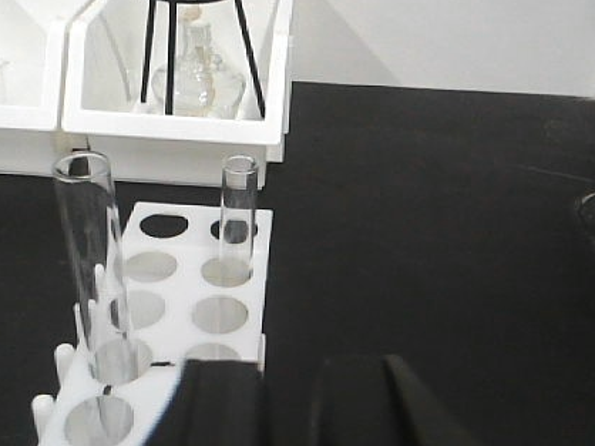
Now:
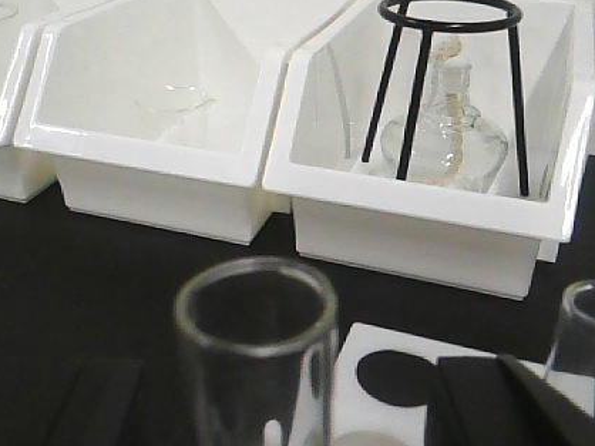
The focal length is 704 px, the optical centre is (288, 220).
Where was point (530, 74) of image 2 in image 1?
[260, 25]
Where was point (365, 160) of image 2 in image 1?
[143, 101]
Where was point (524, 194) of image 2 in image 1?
[264, 117]
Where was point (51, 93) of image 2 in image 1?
out of view
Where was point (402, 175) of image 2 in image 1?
[169, 111]
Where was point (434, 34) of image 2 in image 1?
[178, 5]
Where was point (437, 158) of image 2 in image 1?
[196, 96]
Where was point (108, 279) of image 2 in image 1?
out of view
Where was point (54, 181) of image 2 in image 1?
out of view
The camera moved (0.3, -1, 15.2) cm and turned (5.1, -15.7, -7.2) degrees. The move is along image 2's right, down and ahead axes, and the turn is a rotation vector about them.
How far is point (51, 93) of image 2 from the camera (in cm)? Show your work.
In image 1: out of view, so can't triangulate
Depth: about 42.8 cm
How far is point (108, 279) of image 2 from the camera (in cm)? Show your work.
In image 1: out of view, so can't triangulate
Depth: about 39.6 cm
